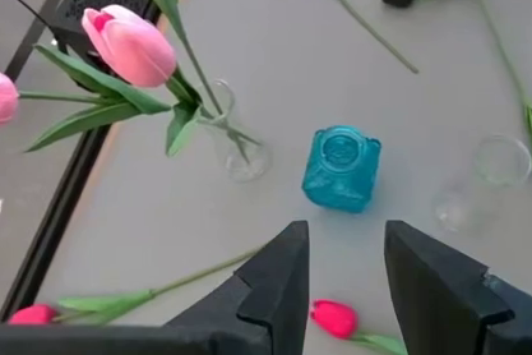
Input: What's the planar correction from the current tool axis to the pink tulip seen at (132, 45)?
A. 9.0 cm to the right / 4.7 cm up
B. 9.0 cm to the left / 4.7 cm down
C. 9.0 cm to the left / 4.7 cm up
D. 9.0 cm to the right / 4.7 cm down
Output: C
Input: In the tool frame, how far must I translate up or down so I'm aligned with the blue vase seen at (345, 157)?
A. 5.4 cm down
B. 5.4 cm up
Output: A
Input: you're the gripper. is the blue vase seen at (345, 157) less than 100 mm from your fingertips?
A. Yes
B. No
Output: B
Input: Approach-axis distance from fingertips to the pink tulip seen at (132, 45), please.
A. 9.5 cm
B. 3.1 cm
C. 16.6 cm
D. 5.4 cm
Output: A
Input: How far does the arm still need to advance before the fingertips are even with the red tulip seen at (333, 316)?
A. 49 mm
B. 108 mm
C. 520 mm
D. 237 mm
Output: D
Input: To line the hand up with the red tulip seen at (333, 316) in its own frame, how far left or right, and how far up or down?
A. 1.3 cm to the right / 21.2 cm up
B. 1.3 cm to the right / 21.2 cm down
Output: B
